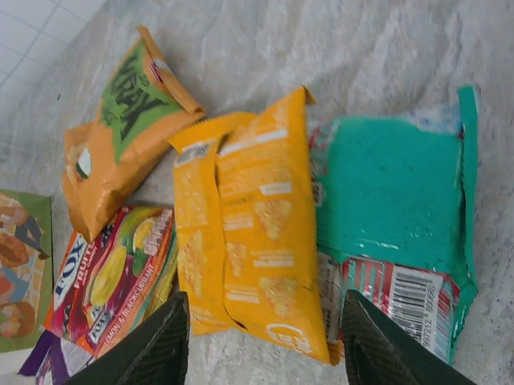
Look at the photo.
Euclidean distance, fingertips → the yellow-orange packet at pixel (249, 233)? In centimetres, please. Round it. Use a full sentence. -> The distance separating the yellow-orange packet at pixel (249, 233) from the fingertips is 7 centimetres.
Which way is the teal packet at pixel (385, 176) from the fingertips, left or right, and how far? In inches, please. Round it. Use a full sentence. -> Measured left/right from the fingertips, the teal packet at pixel (385, 176) sits 2 inches to the right.
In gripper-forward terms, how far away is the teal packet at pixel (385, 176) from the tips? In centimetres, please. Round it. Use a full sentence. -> Depth-wise, along the approach, the teal packet at pixel (385, 176) lies in front of the fingers by 6 centimetres.
